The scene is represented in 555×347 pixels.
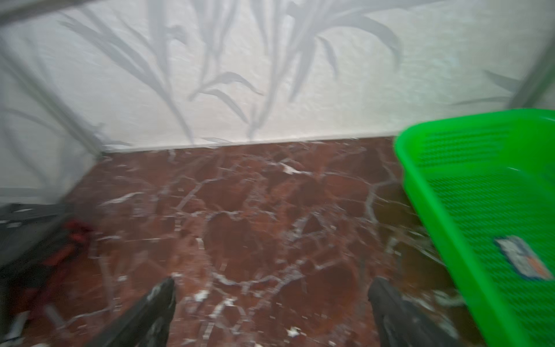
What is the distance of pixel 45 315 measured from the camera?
355mm

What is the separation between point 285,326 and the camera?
276 millimetres

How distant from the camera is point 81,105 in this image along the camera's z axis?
0.613 meters

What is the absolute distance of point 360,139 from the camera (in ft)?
1.609

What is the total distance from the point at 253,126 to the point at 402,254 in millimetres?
447

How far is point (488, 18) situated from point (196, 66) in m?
0.579

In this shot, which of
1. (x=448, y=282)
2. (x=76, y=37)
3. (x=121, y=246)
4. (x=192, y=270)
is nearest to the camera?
(x=448, y=282)

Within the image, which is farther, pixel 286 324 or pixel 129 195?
pixel 129 195

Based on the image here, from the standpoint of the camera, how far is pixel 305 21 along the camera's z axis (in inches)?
15.14

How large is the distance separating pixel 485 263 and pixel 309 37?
458 millimetres

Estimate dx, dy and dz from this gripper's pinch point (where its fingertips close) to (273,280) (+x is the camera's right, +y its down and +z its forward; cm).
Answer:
(0.7, 11.0, 22.4)

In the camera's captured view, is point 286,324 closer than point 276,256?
Yes

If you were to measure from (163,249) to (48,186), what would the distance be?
53.5 cm

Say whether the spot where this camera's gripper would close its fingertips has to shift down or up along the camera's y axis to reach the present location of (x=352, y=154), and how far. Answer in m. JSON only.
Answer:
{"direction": "up", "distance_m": 0.096}

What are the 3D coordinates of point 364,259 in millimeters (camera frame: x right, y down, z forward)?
(151, 126, 312)

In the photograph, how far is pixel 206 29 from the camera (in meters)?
0.420

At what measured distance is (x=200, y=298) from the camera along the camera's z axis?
1.055ft

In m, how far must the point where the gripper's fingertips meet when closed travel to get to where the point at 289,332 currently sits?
0.236

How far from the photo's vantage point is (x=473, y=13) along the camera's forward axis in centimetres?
34.0

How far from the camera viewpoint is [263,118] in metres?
0.548

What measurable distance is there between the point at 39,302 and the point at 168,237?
0.241 m

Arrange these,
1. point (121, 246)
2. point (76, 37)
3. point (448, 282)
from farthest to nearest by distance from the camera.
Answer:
point (76, 37), point (121, 246), point (448, 282)

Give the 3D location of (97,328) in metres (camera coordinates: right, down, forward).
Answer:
(-0.287, 0.239, 0.323)

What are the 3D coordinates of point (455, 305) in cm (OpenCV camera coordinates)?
(24.2, 15.9, 25.3)

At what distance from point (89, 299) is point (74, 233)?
0.495ft

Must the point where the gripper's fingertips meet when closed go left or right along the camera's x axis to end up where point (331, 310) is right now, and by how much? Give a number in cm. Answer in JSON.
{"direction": "right", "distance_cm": 8.9}

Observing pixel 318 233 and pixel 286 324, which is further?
pixel 318 233
